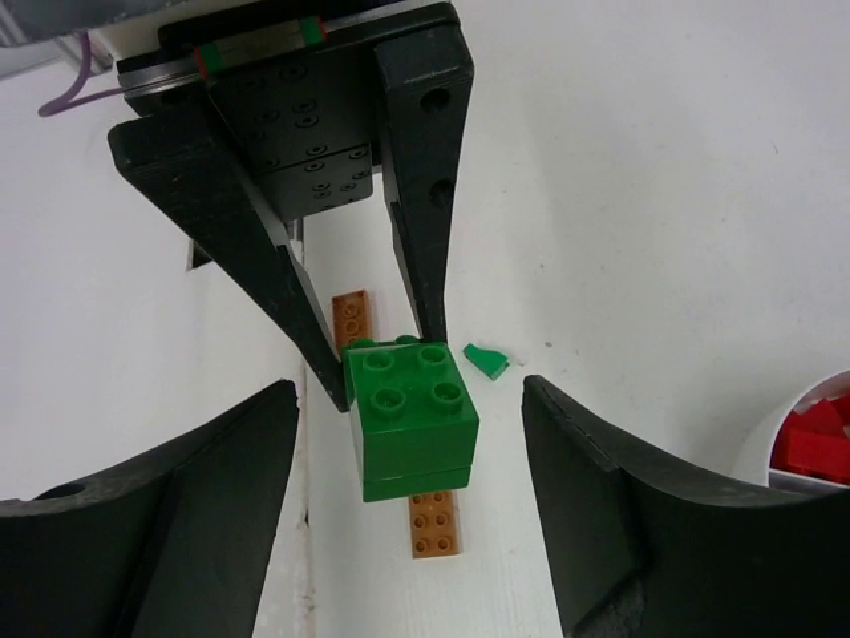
How far apart are the fingertips and the orange brick @ (437, 520)? (in centimetres) No need to be exact.
Answer: 26
